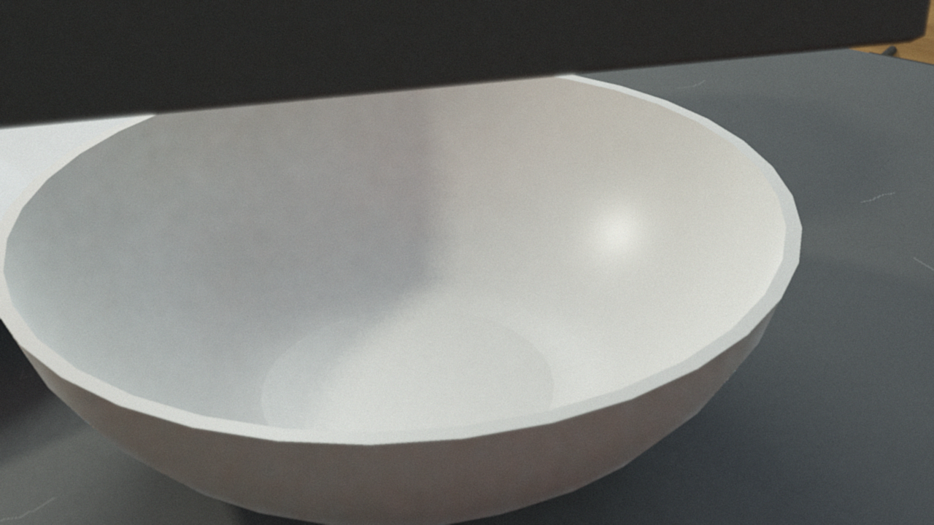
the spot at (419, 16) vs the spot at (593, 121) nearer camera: the spot at (419, 16)
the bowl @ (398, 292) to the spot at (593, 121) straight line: 6cm
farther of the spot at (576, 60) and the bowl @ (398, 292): the bowl @ (398, 292)
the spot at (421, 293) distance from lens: 31cm
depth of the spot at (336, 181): 33cm
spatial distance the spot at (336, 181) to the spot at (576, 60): 21cm
